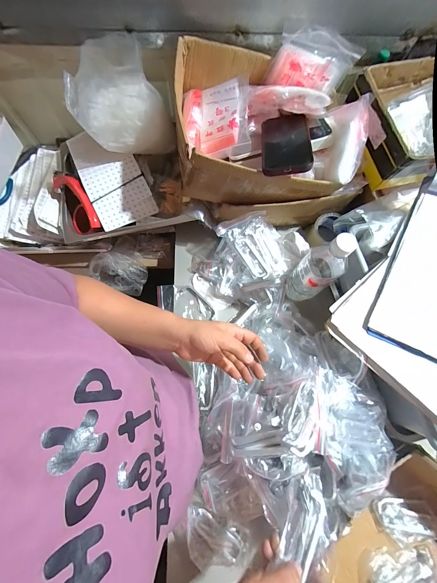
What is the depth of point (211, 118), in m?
0.471
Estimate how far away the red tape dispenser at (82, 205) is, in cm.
55.6
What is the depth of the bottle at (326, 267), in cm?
48.2
